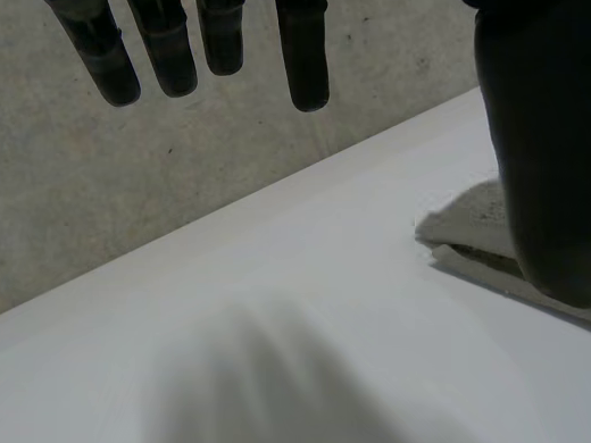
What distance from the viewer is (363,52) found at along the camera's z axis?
66.3 cm

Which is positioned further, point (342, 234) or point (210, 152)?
point (210, 152)

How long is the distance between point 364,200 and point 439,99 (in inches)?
13.26

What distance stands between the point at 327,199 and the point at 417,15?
373 mm

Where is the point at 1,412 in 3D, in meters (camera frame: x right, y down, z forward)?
(-0.215, 0.140, 0.332)

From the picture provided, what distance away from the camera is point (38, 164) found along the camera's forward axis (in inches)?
21.20

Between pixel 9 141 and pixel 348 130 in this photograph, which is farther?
pixel 348 130

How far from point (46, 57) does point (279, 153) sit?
31.0cm

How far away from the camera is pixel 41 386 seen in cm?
34.8

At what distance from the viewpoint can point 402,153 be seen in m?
0.58

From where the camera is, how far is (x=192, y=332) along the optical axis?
1.151 ft

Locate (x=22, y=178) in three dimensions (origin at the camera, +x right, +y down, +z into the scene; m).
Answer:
(-0.326, -0.051, 0.536)

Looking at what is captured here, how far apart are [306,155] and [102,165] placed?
27.7 centimetres

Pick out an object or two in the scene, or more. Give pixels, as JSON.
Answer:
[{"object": "towel", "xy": [476, 220]}]

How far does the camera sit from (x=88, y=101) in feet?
1.79

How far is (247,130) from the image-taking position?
0.62m

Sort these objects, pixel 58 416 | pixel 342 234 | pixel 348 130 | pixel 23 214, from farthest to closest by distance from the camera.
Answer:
pixel 348 130, pixel 23 214, pixel 342 234, pixel 58 416

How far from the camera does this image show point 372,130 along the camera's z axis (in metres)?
0.69
